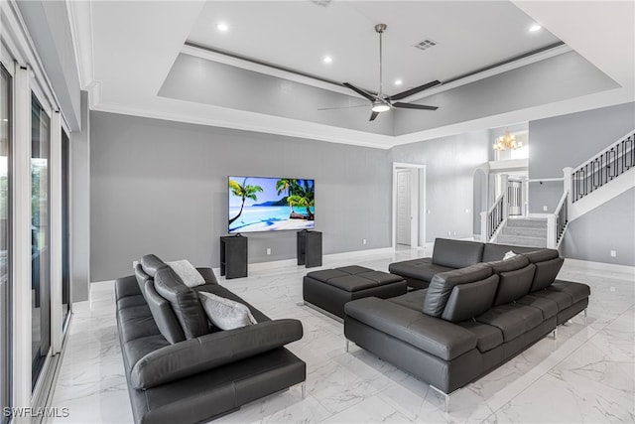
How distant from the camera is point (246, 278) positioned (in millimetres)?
5781

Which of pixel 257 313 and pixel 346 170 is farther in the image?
pixel 346 170

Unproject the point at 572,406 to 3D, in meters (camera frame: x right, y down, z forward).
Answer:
(1.71, 1.30, 2.27)

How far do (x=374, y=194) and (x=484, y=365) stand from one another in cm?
599

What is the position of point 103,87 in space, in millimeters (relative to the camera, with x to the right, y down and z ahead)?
(-2598, -1507, 4121)

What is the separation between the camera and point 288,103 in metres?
5.84

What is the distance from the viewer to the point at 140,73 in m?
3.75

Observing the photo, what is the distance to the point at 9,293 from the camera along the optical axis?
6.15 ft

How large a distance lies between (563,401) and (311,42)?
4670 millimetres

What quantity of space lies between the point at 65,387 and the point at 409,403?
2.49 m

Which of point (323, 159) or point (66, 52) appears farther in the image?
point (323, 159)

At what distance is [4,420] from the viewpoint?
1.80 m

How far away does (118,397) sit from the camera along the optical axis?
238 cm

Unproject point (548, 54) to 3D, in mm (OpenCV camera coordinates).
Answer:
(3393, -2320, 4988)

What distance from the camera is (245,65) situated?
5312 mm

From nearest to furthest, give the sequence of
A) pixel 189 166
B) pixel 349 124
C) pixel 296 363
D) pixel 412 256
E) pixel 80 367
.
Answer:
pixel 296 363, pixel 80 367, pixel 189 166, pixel 349 124, pixel 412 256

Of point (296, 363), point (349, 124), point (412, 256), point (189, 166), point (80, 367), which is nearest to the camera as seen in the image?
point (296, 363)

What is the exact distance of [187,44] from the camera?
4.72 meters

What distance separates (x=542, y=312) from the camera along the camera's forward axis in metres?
2.91

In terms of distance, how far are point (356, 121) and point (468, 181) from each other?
5906 mm

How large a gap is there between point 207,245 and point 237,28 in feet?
11.2

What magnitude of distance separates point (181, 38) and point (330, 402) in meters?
3.21

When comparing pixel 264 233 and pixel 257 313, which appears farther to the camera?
pixel 264 233
